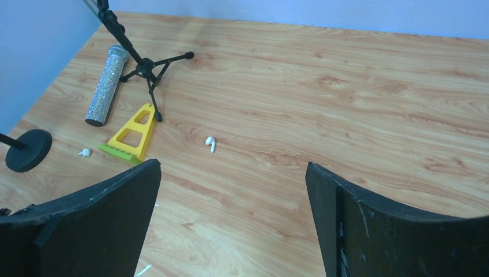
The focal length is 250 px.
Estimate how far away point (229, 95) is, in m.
0.531
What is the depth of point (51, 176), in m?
0.540
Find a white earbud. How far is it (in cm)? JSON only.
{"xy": [209, 141], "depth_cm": 47.5}
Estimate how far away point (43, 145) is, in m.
0.573
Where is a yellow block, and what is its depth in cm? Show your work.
Pixel: (133, 126)
Opposite edges: (125, 151), (148, 103)
Apparent size = sqrt((148 - 125)**2 + (151 - 103)**2) = 53 px
Real size ~ 11.9 cm
Distance = focal length * real size / apparent size = 250 * 11.9 / 53 = 56.1 cm
